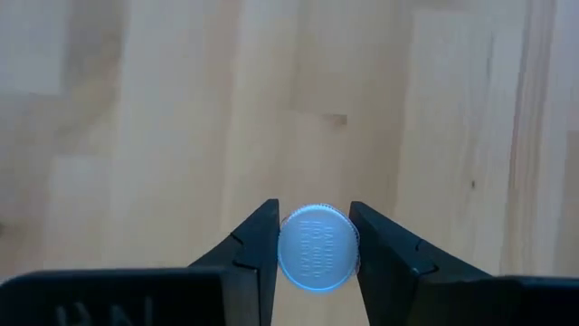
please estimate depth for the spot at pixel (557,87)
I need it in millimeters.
247 millimeters.

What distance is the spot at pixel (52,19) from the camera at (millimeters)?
239 millimeters.

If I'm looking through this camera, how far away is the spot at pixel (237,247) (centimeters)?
7.0 centimeters.

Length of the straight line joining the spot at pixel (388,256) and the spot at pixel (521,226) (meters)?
0.242 meters.

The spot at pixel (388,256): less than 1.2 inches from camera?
No.

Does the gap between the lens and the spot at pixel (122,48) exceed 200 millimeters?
Yes.

